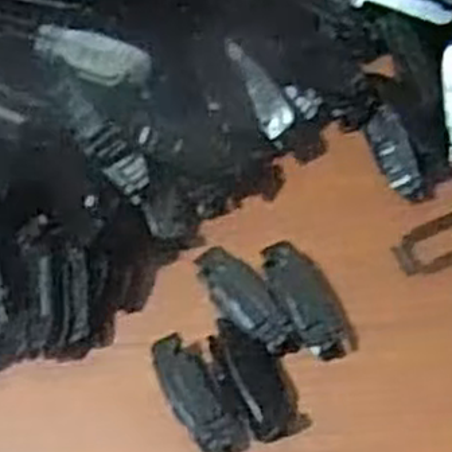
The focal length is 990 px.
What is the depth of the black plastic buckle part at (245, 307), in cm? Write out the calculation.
Endpoints: (209, 247), (281, 355)
Physical size ≈ 5.1 cm
Size in pixels = √((281 - 209)² + (355 - 247)²) = 130 px
Depth = focal length × physical size / size in pixels = 990 × 5.1 / 130 = 38.8 cm
